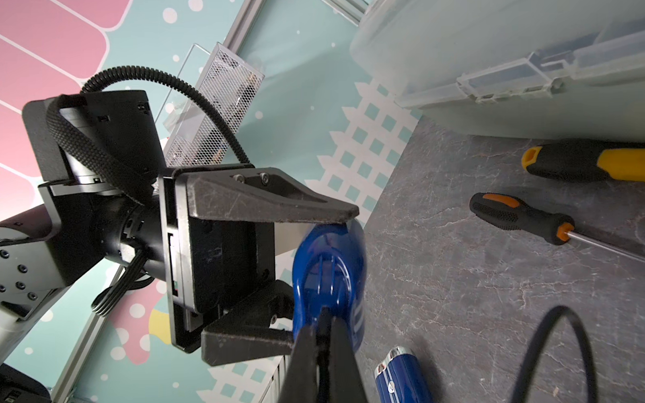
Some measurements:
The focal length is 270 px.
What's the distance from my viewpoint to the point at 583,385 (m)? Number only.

0.184

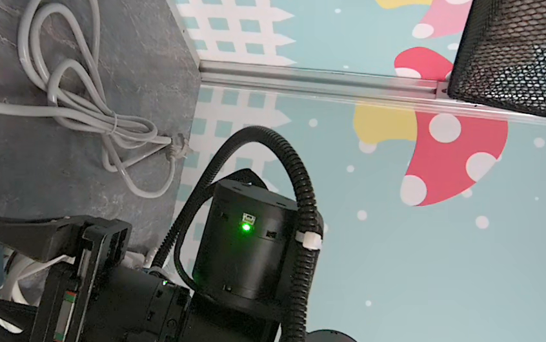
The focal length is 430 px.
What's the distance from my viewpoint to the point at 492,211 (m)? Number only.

0.721

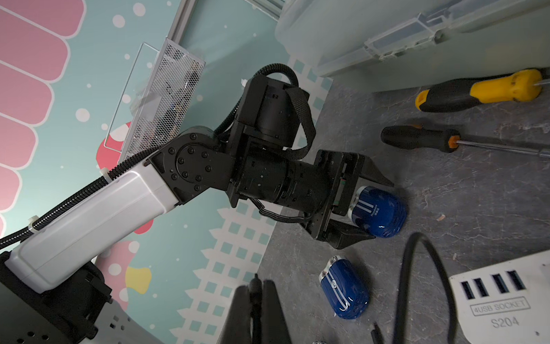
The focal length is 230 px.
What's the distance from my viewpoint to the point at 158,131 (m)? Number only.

0.456

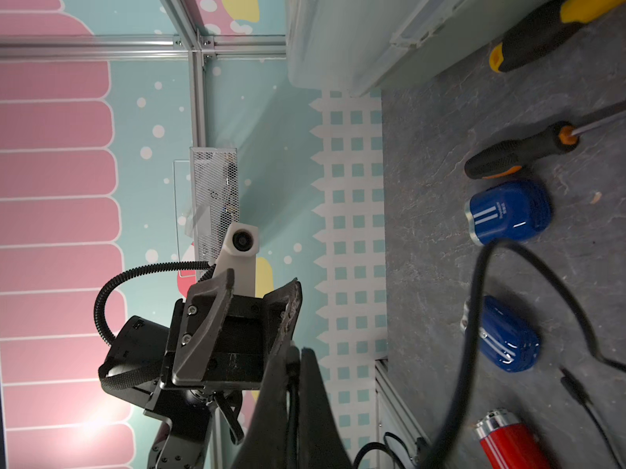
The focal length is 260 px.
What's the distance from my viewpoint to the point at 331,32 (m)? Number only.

0.253

